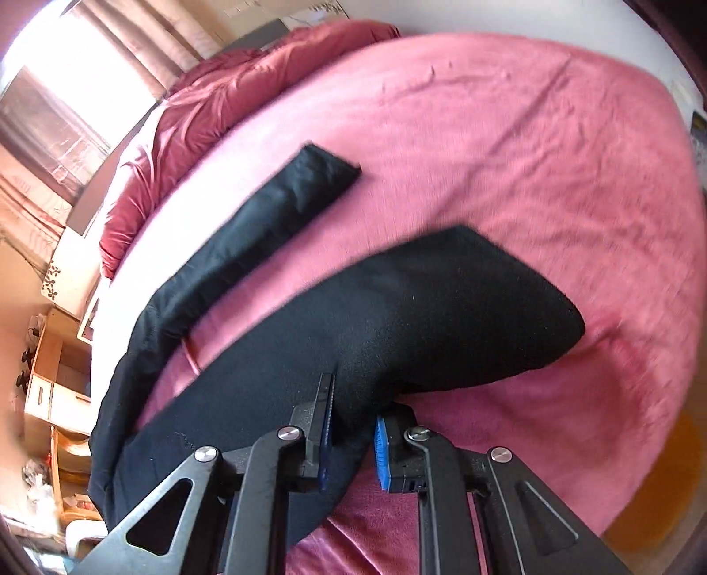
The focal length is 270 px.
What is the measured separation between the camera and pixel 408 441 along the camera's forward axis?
0.074m

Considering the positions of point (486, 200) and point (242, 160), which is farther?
point (242, 160)

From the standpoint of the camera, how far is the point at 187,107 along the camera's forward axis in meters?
0.729

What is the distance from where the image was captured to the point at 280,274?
0.854 feet

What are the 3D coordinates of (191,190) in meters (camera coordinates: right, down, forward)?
(-0.436, -0.323, 0.599)

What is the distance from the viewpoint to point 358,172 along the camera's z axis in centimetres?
27.5

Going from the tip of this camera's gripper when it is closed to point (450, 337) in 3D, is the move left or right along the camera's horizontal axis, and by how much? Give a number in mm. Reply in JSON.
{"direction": "right", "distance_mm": 52}

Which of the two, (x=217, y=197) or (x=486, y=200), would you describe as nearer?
(x=486, y=200)

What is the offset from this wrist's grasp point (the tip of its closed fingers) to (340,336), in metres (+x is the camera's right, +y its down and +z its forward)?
(-0.007, -0.019, 0.039)

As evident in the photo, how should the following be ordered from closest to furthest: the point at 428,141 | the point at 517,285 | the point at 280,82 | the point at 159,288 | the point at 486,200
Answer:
the point at 517,285 → the point at 486,200 → the point at 428,141 → the point at 159,288 → the point at 280,82

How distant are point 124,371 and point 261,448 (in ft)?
1.089

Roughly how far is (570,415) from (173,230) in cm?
71.4

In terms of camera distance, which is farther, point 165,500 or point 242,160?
point 242,160

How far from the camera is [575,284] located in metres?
0.144

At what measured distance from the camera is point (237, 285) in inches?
10.99

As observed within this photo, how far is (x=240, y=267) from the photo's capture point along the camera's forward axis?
0.271m

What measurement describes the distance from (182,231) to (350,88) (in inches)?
19.09

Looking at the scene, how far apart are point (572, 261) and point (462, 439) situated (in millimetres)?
151

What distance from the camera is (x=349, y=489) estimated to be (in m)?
0.141

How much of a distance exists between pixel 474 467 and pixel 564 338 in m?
0.109

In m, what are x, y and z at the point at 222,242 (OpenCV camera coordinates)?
(-0.148, -0.076, 0.284)

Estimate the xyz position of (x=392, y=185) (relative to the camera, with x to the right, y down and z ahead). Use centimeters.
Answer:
(4.2, -12.4, 25.4)

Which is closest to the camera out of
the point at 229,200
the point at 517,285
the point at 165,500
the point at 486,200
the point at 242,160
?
the point at 165,500

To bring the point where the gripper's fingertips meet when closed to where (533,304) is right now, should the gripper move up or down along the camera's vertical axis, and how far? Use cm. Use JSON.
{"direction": "up", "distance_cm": 3.9}

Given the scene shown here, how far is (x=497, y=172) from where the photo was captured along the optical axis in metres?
0.212

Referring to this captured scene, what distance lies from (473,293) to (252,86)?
1.053 metres

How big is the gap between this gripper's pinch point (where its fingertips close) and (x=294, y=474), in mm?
69
